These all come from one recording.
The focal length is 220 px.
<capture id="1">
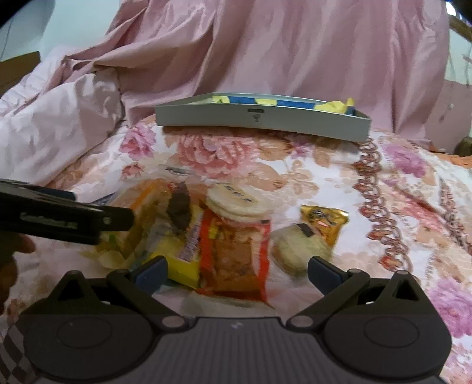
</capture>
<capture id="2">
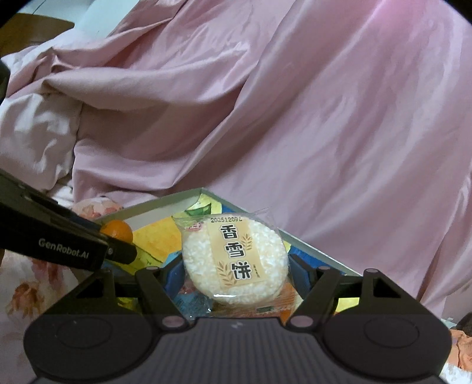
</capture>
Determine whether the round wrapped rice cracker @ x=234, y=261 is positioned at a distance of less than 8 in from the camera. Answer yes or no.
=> yes
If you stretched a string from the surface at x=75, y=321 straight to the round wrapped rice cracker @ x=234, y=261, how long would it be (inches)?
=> roughly 3.6 in
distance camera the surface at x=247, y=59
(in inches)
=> roughly 12.2 in
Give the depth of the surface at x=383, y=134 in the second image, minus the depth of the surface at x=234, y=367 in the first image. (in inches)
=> 10.1 in
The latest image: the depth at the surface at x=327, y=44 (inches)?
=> roughly 12.0 in
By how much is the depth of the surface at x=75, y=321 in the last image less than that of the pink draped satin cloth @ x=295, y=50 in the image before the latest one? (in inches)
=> 16.2 in
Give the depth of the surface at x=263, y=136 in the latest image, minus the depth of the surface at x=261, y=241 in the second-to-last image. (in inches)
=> 6.9 in
